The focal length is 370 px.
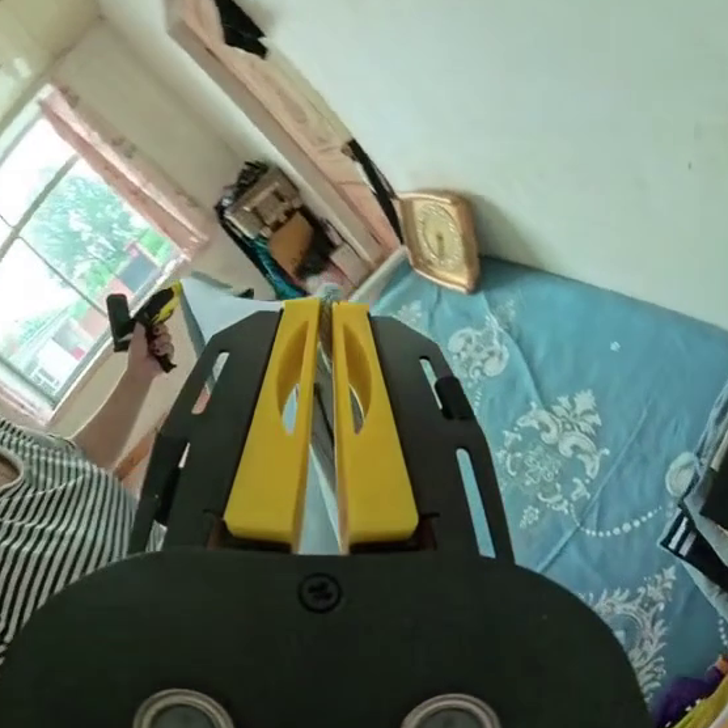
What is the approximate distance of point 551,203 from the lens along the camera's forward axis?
3.129 ft

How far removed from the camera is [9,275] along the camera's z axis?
9.954 ft

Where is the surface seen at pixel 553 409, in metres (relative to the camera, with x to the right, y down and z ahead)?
(0.552, 0.142, 1.010)

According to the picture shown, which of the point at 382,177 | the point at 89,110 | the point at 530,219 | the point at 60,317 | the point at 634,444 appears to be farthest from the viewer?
the point at 60,317

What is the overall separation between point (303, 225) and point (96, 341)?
3.07 metres

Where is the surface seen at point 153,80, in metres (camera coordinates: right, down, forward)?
(-2.114, -2.845, 2.613)

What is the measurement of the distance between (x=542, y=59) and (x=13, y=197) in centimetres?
504.4

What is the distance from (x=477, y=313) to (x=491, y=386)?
35.4 centimetres

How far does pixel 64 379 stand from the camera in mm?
3891

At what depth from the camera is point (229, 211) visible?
9.357ft

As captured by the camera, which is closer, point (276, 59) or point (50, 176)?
point (276, 59)

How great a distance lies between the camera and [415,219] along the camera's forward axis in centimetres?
157.5

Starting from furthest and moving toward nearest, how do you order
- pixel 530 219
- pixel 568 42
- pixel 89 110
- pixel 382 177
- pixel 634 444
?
1. pixel 89 110
2. pixel 382 177
3. pixel 530 219
4. pixel 634 444
5. pixel 568 42

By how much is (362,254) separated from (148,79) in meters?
2.92

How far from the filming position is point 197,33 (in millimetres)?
1617

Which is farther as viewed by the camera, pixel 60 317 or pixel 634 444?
pixel 60 317

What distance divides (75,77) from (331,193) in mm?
3062

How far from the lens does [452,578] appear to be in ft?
0.18

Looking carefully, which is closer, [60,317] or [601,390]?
[601,390]

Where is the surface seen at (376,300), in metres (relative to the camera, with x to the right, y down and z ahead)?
(0.068, -0.332, 1.921)

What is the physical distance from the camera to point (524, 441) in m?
1.02

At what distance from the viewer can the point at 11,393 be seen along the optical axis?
346.0cm

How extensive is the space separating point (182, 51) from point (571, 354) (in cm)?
294.1
